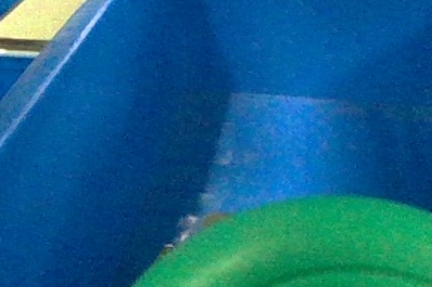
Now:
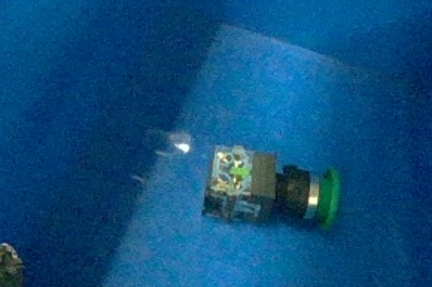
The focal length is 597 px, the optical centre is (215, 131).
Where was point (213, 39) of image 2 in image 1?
[228, 105]
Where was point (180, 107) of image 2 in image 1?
[213, 158]
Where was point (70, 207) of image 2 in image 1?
[141, 242]
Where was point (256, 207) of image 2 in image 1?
hidden
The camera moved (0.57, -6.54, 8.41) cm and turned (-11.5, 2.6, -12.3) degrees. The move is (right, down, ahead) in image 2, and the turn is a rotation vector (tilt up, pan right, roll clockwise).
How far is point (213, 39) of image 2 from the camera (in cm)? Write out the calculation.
Same point in image 1: (228, 105)
Lens distortion: small
Without the rotation = (228, 105) rotated by (11.5, -2.6, 12.3) degrees = (220, -16)
Parallax in y = -16 - 39 = -55 px
Pixels from centre = -16 - 131 = -147 px
Depth = (focal length * move down - pixels from centre * move ahead) / parallax = (597 * (-6.54) - (-147) * 8.41) / (-55) = (-3904.38 - (-1236.27)) / (-55) = -2668.11 / (-55) = 48.5 cm
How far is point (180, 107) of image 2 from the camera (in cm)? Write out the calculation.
Same point in image 1: (213, 158)
Lens distortion: small
Without the rotation = (213, 158) rotated by (11.5, -2.6, 12.3) degrees = (193, 34)
Parallax in y = 34 - 107 = -73 px
Pixels from centre = 34 - 131 = -97 px
Depth = (focal length * move down - pixels from centre * move ahead) / parallax = (597 * (-6.54) - (-97) * 8.41) / (-73) = (-3904.38 - (-815.77)) / (-73) = -3088.61 / (-73) = 42.3 cm
